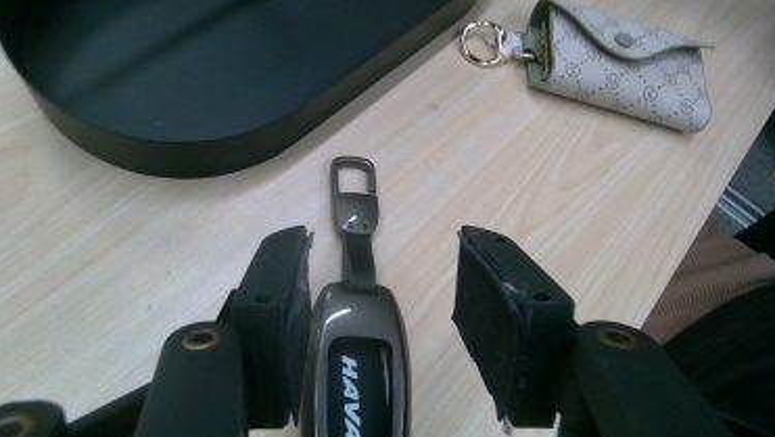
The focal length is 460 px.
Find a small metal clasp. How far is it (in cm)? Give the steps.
Pixel: (502, 40)
Edge pixels: (458, 43), (521, 43)
Apparent span = 521 - 458 = 63 px
True span ≈ 3.6 cm
Distance = focal length * true span / apparent span = 460 * 3.6 / 63 = 26.3 cm
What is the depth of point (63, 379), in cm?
16.4
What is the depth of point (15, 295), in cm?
17.2
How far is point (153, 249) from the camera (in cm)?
18.9
